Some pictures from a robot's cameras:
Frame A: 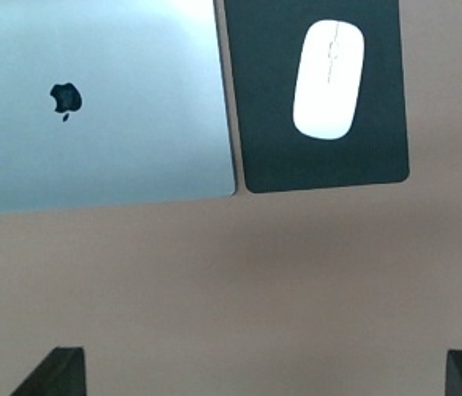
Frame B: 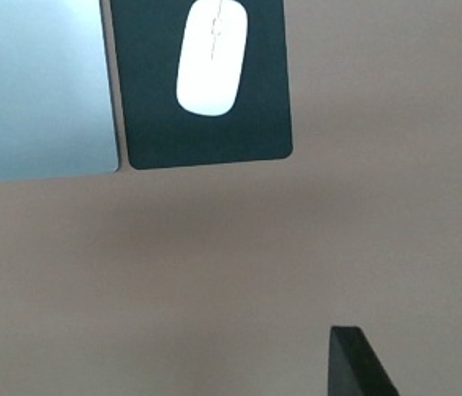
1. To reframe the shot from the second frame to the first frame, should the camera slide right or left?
Left
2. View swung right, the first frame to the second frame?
Yes
